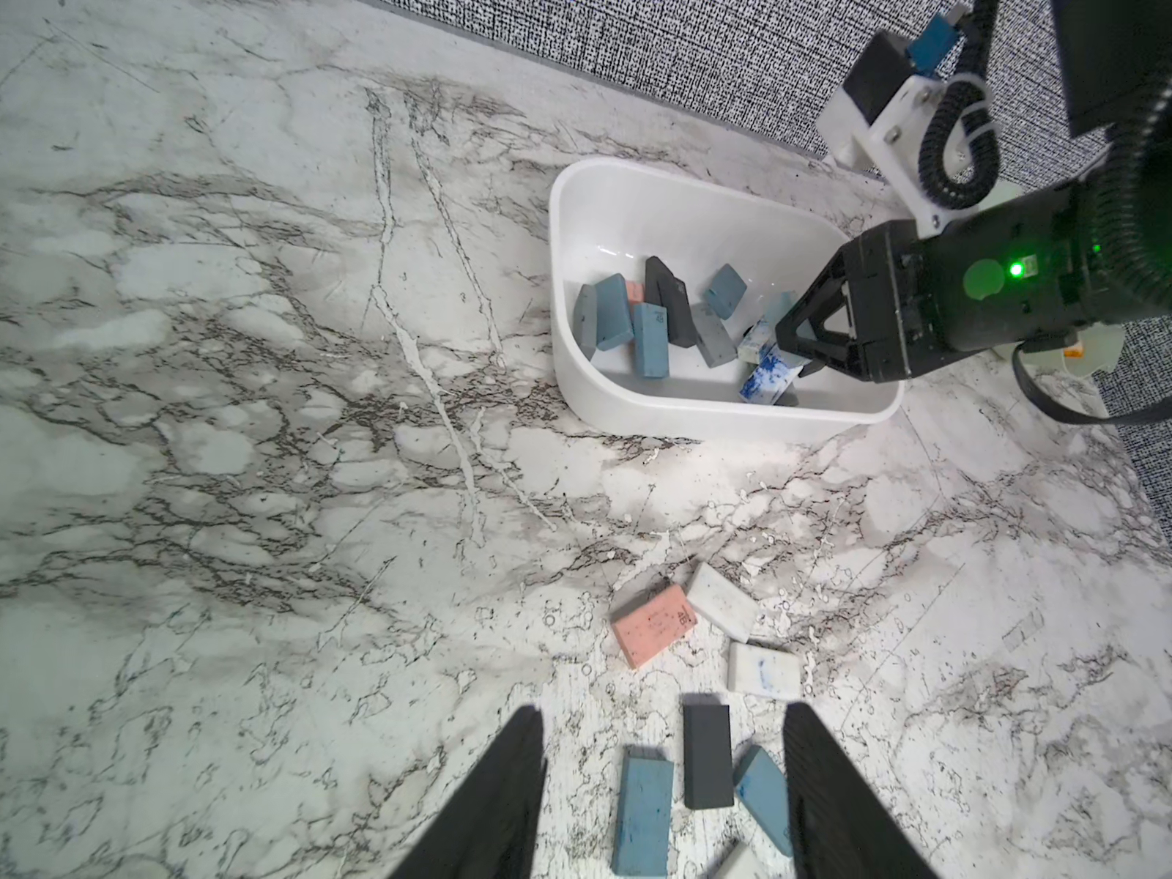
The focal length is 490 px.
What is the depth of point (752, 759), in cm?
26.1
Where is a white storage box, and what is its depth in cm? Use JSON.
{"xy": [628, 212], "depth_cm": 32.8}
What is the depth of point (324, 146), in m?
0.30
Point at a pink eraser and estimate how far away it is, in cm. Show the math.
Location: (657, 624)
Opposite edges: (621, 648), (688, 604)
Size in pixels = sqrt((688 - 621)**2 + (648 - 604)**2) = 80 px
Physical size ~ 4.3 cm
Distance = focal length * physical size / size in pixels = 490 * 4.3 / 80 = 26.3 cm
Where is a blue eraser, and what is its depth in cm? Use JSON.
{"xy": [647, 776], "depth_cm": 23.8}
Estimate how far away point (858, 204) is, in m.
0.51
